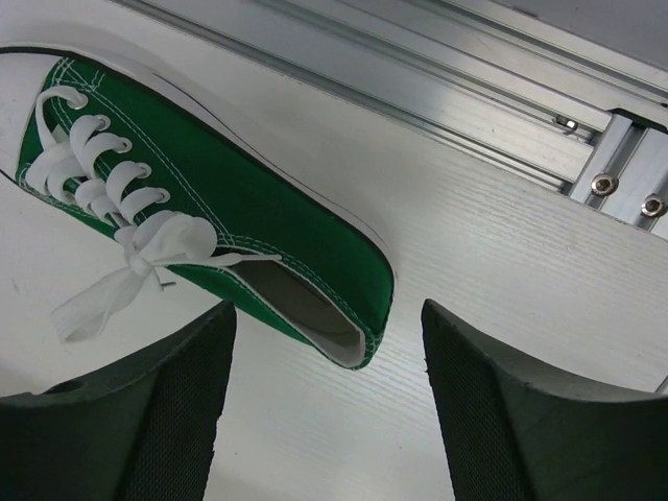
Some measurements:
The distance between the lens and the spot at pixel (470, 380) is ninety-seven millimetres.
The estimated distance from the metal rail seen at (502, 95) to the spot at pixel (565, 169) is fifty-three millimetres.
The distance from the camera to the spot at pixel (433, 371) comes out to one hundred thirty-two millimetres.
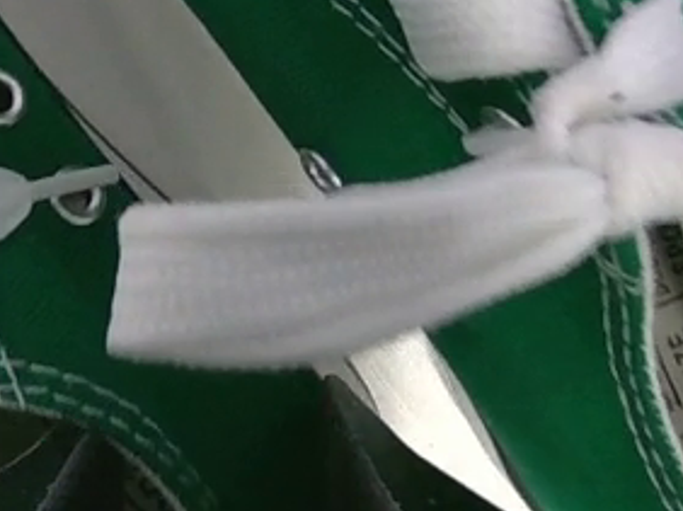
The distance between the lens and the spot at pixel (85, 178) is one hundred twenty millimetres.
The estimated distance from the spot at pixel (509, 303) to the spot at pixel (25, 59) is seventy-two millimetres.
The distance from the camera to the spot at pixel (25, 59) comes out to one hundred nineteen millimetres.
